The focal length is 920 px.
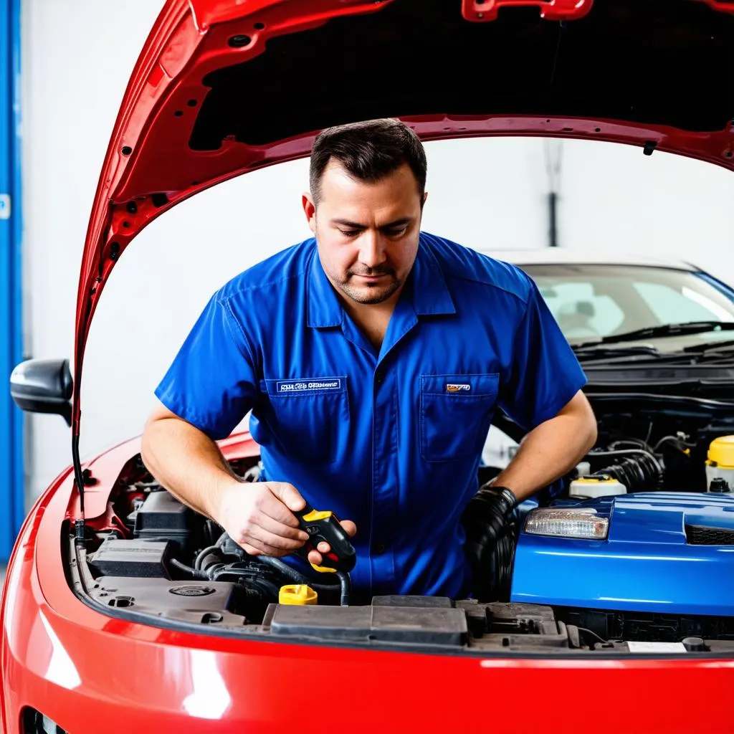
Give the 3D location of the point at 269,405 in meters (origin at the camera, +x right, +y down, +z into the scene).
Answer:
(-0.19, 0.08, 1.82)

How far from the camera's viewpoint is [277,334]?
180cm

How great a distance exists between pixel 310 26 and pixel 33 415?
3.93 m

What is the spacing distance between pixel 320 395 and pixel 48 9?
361 cm

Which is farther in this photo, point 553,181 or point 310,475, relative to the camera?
point 553,181

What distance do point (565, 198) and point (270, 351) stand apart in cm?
434

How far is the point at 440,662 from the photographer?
1.19 m

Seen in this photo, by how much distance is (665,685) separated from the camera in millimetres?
1159

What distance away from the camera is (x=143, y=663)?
124 centimetres

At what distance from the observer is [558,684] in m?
1.16

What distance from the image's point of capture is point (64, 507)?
1909 mm

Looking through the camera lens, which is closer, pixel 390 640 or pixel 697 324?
pixel 390 640

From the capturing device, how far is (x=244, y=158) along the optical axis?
1.63 metres

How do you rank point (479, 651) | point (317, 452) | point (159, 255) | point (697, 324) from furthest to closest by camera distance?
point (159, 255) > point (697, 324) > point (317, 452) > point (479, 651)

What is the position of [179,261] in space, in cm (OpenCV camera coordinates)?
(-100, -56, 493)

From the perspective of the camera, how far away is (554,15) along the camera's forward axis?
1.21 metres

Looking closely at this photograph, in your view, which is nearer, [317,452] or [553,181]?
[317,452]

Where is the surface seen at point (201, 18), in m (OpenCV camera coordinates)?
(-0.21, -0.44, 1.17)

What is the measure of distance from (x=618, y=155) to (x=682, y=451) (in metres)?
3.68

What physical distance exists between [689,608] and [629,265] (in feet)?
6.30

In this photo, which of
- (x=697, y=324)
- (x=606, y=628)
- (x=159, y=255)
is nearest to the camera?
(x=606, y=628)

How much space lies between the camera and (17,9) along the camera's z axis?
438 cm
